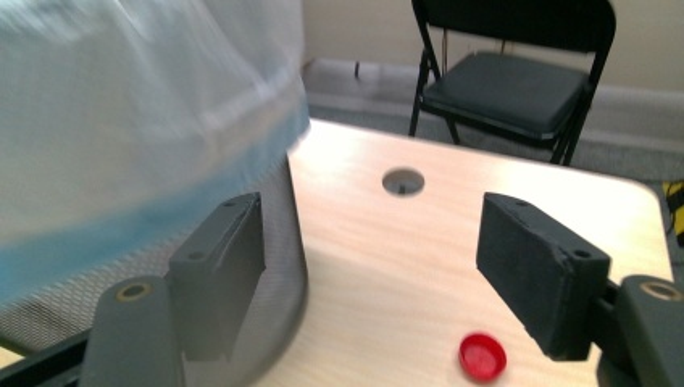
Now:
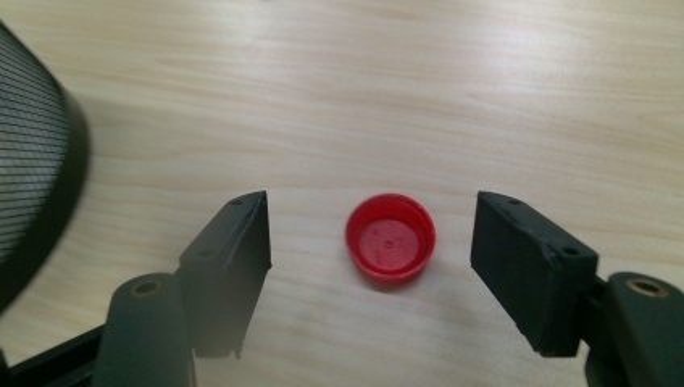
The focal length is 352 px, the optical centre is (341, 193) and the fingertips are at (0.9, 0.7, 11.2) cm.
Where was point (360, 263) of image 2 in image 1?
[465, 366]
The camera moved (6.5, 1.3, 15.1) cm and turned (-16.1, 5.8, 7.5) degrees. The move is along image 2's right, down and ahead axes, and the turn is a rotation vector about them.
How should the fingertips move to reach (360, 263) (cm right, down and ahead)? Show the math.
Match in image 1: (465, 366)
Lens distortion: small
With the camera's turn undone = (465, 366) rotated by (16.1, -5.8, -7.5) degrees = (431, 239)
Disparity in x = 431 - 360 = 71 px
Pixels from centre = 431 - 341 = 90 px
Depth = (focal length * move right - pixels from centre * move ahead) / disparity = (352 * 6.5 - 90 * 15.1) / 71 = (2288 - 1359) / 71 = 929 / 71 = 13.1 cm
Right of the camera = (x - centre x) * depth / focal length = (360 - 341) * 13.1 / 352 = 0.7 cm
Down from the camera = (y - centre y) * depth / focal length = (263 - 193) * 13.1 / 352 = 2.6 cm
Offset = (right, down, depth) - fingertips = (0.7, 2.6, 13.1) - (0.9, 0.7, 11.2) = (-0.2, 1.9, 1.9) cm
Between the fingers? no
